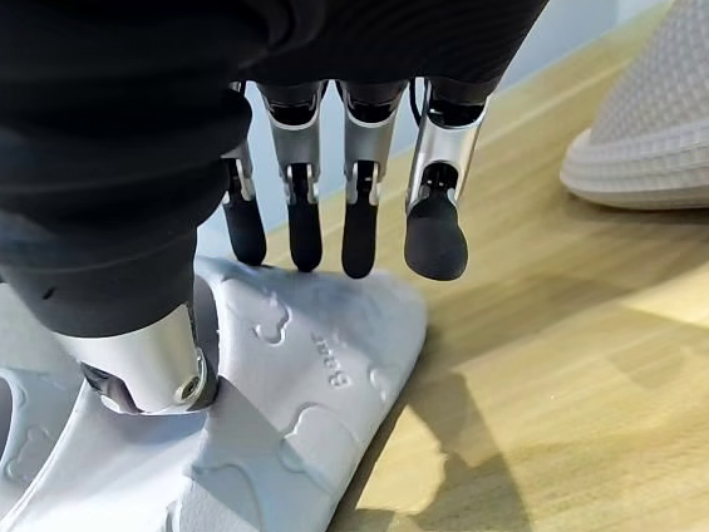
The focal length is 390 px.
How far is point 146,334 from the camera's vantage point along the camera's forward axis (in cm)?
7.2

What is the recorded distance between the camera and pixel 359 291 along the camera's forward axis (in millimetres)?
161

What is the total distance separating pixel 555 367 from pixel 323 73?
0.117 m

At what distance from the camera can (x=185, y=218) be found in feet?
0.193

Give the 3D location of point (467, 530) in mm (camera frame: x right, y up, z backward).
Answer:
(31, -74, -110)

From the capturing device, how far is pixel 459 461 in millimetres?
127

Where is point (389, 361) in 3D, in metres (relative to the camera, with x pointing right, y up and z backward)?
(0.013, -0.037, -0.150)

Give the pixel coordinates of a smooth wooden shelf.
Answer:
(610,336)

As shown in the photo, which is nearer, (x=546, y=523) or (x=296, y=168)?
(x=546, y=523)

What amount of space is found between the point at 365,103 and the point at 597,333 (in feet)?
0.352

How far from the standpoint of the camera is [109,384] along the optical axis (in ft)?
0.258

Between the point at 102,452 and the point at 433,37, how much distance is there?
0.123 meters

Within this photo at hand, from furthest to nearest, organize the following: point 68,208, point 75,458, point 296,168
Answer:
point 296,168
point 75,458
point 68,208

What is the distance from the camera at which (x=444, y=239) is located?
0.117m

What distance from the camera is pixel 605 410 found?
11.5 cm

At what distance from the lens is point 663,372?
115 mm

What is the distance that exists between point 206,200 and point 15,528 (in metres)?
0.102

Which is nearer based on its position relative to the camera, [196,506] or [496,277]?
[196,506]
